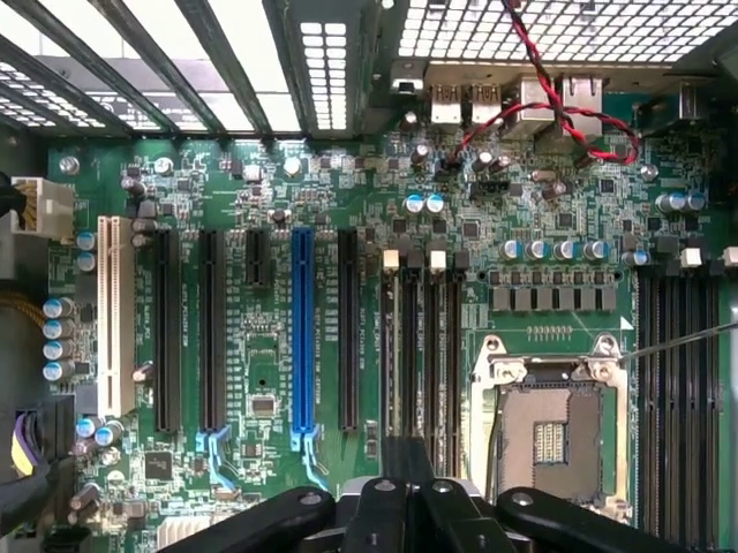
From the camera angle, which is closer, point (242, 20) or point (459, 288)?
point (242, 20)

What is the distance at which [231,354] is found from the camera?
0.208m

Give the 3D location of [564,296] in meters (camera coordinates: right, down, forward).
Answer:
(0.092, 0.007, 0.211)

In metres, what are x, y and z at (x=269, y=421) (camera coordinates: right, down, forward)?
(-0.046, 0.064, 0.210)

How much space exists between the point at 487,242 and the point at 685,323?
0.340 ft

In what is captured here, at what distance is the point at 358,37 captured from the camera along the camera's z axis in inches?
4.85

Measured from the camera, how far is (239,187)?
8.23 inches

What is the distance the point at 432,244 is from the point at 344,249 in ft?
0.133

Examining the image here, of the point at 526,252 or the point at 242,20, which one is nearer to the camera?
the point at 242,20

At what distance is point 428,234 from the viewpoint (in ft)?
0.700

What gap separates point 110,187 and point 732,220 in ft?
0.971

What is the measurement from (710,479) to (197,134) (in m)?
0.293

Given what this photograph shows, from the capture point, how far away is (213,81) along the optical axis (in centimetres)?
15.4

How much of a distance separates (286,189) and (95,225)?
0.289ft

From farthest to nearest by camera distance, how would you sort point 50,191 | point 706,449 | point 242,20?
point 706,449, point 50,191, point 242,20

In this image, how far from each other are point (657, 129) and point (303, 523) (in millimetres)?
222

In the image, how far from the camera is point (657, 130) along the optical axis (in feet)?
0.683

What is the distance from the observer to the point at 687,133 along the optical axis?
219 mm

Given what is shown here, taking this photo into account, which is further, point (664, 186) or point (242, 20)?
point (664, 186)

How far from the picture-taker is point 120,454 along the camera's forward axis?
0.206 meters

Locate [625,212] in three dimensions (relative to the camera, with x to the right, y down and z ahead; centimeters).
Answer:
(12.4, -3.4, 21.8)

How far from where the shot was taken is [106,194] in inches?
8.07

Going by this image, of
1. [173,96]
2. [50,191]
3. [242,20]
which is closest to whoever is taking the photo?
[242,20]
